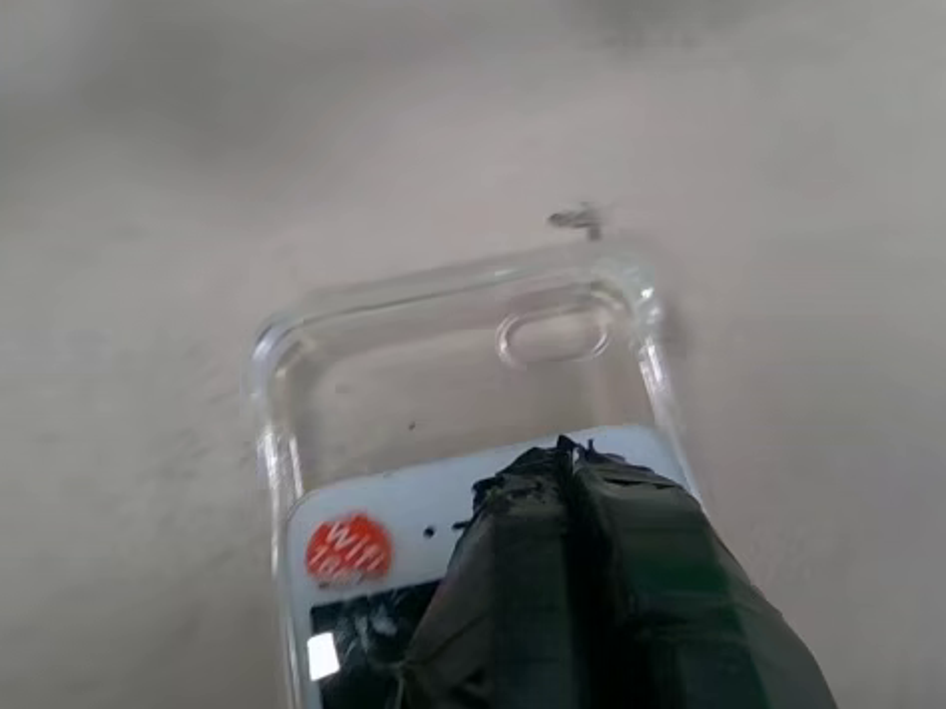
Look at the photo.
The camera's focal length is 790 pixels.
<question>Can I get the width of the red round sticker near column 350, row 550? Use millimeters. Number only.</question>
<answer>10</answer>
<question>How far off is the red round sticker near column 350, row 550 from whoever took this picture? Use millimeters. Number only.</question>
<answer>96</answer>
